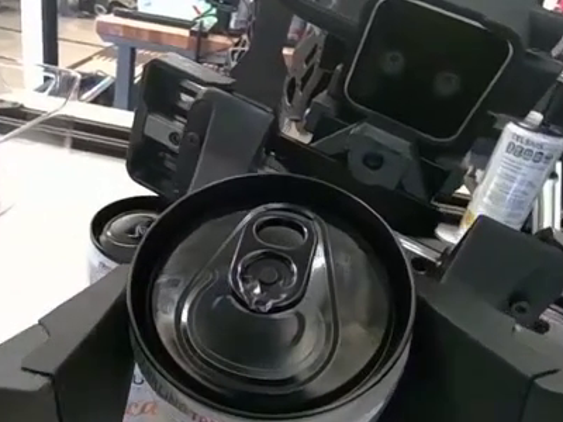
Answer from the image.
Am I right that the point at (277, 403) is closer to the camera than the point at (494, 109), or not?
yep
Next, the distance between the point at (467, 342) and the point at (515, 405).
0.011 m
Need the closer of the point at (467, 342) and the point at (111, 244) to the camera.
the point at (467, 342)
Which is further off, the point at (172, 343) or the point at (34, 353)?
the point at (172, 343)
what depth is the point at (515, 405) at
0.067 m
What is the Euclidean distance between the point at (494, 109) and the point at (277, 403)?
0.118 m
